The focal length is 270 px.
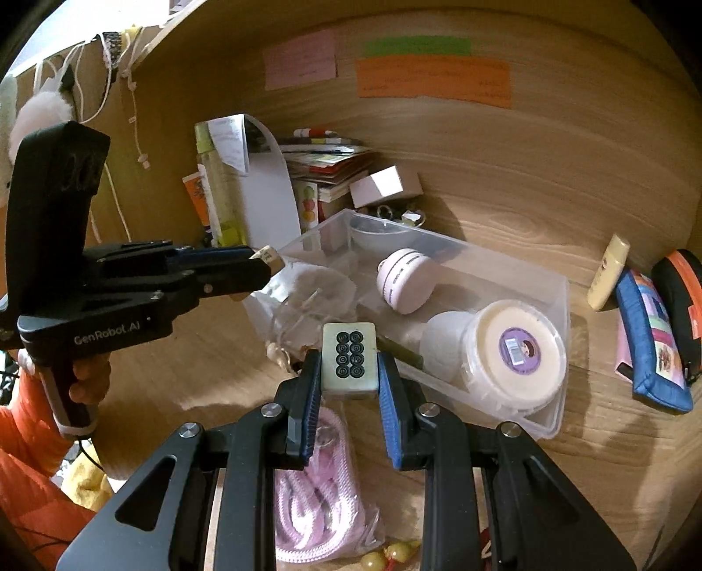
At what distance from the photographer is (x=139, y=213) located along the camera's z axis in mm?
326

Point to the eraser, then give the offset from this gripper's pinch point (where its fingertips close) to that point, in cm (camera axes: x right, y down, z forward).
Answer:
(268, 258), offset (-4.9, -5.7, 3.0)

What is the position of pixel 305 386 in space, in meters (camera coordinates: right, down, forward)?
(-0.015, 0.033, 0.091)

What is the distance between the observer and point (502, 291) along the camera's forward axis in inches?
9.72

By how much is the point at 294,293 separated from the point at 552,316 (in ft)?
0.749

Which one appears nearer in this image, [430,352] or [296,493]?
[296,493]

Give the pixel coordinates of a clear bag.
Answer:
(307, 299)

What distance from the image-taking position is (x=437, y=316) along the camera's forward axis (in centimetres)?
22.6

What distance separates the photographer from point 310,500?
0.429ft

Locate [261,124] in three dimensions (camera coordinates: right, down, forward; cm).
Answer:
(-9.1, -17.8, 23.9)

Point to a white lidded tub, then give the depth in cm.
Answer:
(513, 352), 12.4 cm

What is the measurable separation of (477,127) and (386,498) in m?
0.383

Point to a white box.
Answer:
(384, 183)

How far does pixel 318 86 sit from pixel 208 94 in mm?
212

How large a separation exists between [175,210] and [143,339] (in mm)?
397

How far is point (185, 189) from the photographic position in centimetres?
38.6

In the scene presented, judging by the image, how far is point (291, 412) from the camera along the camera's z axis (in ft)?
0.256

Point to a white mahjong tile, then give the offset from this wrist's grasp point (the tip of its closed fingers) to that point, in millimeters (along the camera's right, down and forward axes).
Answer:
(351, 358), offset (1, -8, -15)

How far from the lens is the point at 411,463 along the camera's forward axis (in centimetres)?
6.4

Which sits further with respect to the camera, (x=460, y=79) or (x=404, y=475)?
(x=460, y=79)

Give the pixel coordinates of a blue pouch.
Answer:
(653,352)

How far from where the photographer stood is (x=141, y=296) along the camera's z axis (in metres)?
0.092

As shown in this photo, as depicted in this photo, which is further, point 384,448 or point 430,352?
point 430,352
